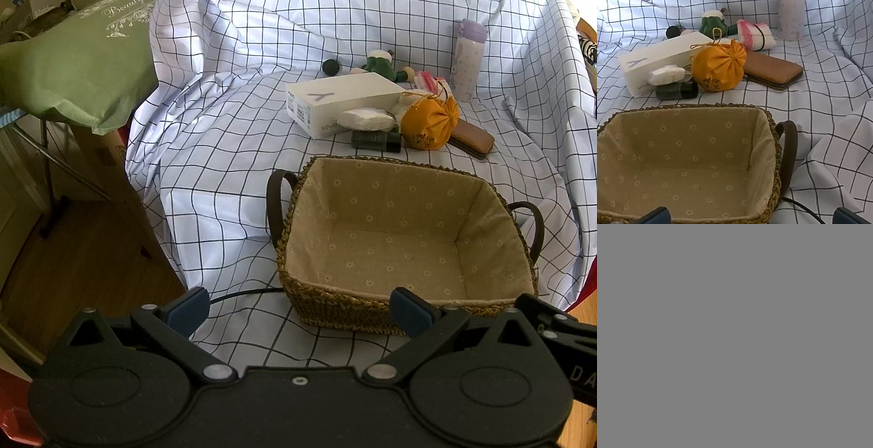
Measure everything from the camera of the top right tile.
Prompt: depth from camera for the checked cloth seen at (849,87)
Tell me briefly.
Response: 15.4 inches, roughly.

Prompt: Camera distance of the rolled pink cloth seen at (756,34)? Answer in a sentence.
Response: It's about 19.9 inches away.

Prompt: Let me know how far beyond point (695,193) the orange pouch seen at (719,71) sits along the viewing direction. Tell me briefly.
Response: 2.0 inches farther.

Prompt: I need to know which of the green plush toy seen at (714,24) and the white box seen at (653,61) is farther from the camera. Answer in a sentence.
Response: The green plush toy is further.

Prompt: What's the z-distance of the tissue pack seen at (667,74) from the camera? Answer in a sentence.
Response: It's 14.8 inches away.

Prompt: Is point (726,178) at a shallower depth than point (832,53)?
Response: yep

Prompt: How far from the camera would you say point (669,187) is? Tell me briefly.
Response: Looks like 12.9 inches.

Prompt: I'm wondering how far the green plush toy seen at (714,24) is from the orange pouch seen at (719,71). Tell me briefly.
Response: 10.5 inches or so.

